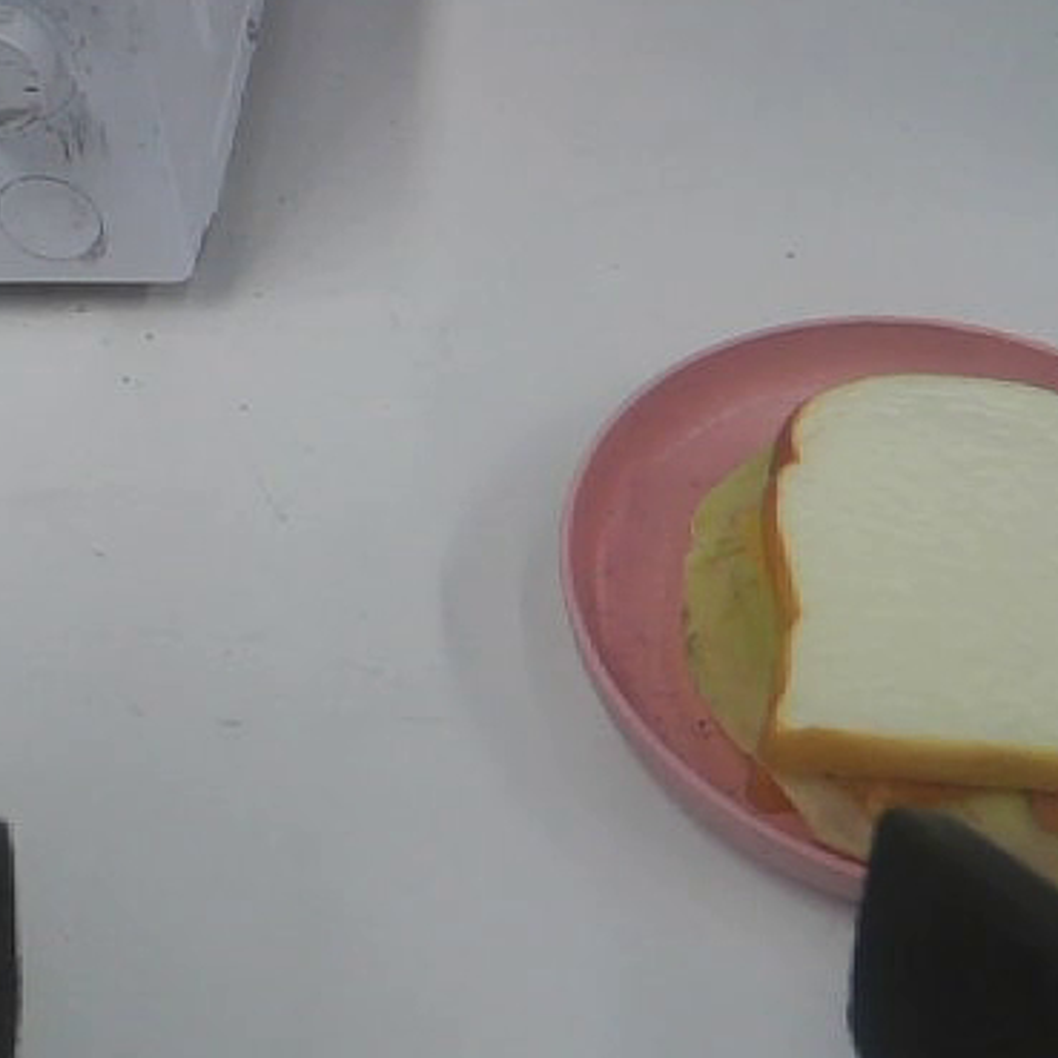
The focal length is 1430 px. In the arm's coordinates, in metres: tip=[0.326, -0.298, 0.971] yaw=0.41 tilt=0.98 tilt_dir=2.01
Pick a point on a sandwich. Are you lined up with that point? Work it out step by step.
Sandwich: pixel (982, 603)
Spot straight below the gripper: below the image
Error right in the image ≈ 0.141 m
Error up in the image ≈ 0.161 m
Image right, in the arm's axes = (cos(yaw), sin(yaw)) = (cos(0.41), sin(0.41)) = (0.917, 0.399)
Image up, in the arm's axes = (-sin(yaw), cos(yaw)) = (-0.399, 0.917)
Move = error right × image right + error up × image up = 0.141 × (0.917, 0.399) + 0.161 × (-0.399, 0.917) = (0.065, 0.204) m
Target = tip + move = (0.326, -0.298) + (0.065, 0.204) = (0.391, -0.094) m
Length of the move = √(0.065² + 0.204²) = 0.214 m
Lined up (within 0.02 m)? 0.214 ≥ 0.02, so no
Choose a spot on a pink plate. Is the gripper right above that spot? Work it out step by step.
Pink plate: pixel (635, 529)
Spot straight below the gripper: below the image
Error right in the image ≈ 0.060 m
Error up in the image ≈ 0.221 m
Image right, in the arm's axes = (cos(yaw), sin(yaw)) = (cos(0.41), sin(0.41)) = (0.917, 0.399)
Image up, in the arm's axes = (-sin(yaw), cos(yaw)) = (-0.399, 0.917)
Move = error right × image right + error up × image up = 0.060 × (0.917, 0.399) + 0.221 × (-0.399, 0.917) = (-0.033, 0.227) m
Target = tip + move = (0.326, -0.298) + (-0.033, 0.227) = (0.293, -0.071) m
Length of the move = √((-0.033)² + 0.227²) = 0.229 m
Lined up (within 0.02 m)? 0.229 ≥ 0.02, so no
